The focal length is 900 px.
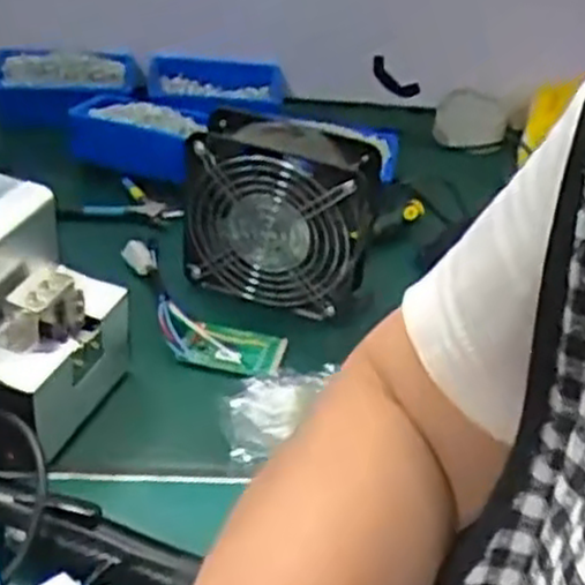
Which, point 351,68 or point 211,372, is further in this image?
point 351,68

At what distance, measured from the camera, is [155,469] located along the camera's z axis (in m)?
0.648

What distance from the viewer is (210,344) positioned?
0.731 metres

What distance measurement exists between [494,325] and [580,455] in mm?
49

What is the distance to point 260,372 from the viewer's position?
27.79 inches

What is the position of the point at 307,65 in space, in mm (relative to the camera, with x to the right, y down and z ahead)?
(21, -321, 1290)

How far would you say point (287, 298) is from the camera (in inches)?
30.29

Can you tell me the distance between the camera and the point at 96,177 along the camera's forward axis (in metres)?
0.874

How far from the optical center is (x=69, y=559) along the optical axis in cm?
52.0

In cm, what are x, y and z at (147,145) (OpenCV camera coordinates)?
(-14.4, -14.5, 89.9)

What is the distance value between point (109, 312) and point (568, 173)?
432 millimetres

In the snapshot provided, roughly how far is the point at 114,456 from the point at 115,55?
1.879ft

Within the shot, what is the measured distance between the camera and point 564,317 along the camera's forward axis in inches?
10.27

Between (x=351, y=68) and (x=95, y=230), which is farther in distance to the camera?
(x=351, y=68)

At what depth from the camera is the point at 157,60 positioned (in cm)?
104.2

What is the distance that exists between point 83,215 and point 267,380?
275 mm

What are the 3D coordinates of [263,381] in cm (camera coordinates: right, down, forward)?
(-2.2, 6.9, 69.4)

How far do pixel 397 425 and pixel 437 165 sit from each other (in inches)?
28.73

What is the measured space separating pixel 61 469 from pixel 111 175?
0.361 metres

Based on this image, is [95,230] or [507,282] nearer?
[507,282]

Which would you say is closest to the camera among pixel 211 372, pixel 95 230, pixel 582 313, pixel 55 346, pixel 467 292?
pixel 582 313

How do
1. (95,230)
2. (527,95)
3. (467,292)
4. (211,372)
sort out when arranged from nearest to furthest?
(467,292) → (211,372) → (95,230) → (527,95)

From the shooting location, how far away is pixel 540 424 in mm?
279
